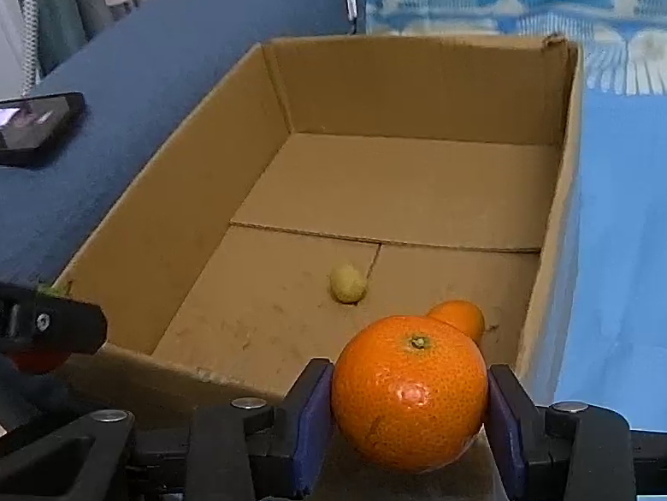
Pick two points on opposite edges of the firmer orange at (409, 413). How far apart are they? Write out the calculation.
Physical size ≈ 3.3 cm
Opposite edges: (409, 316), (409, 473)
Apparent size = 473 − 316 = 157 px
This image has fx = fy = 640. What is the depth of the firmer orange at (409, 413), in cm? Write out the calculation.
Depth = focal length × physical size / apparent size = 640 × 3.3 / 157 = 13.5 cm
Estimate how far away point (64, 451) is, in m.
0.079
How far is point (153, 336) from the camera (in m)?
0.434
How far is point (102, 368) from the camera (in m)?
0.318
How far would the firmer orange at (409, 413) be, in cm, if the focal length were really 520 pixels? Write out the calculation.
Depth = focal length × physical size / apparent size = 520 × 3.3 / 157 = 10.9 cm
